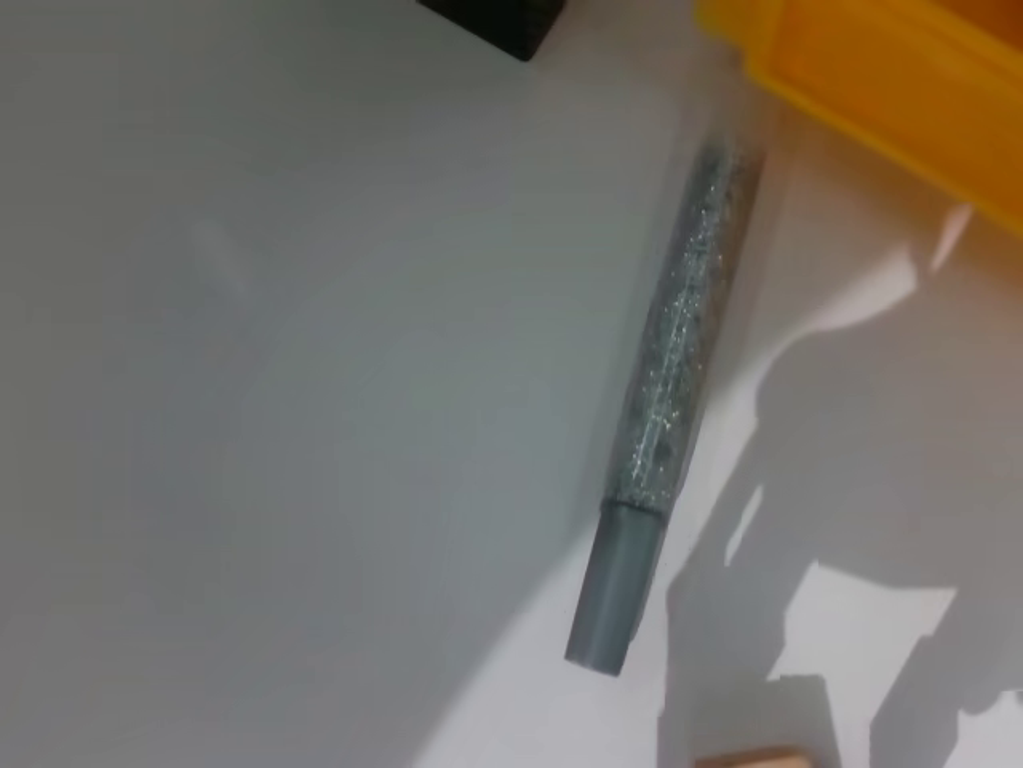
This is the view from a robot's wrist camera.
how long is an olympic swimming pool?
50 metres

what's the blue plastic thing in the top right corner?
There's a plastic object in that corner, but it's yellow-orange rather than blue.

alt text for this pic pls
A glittery grey pen-like object on a pale surface with patches of sunlight and shadow.

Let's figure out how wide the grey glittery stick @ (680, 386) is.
1.5 centimetres

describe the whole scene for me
A slim, pen-like item with a sparkly section and a plain grey end lies on a pale surface. Parts of a yellow-orange plastic object, a black object and something tan show at the edges. Patches of bright light and shadow cross the surface, mostly on the right and along the bottom.

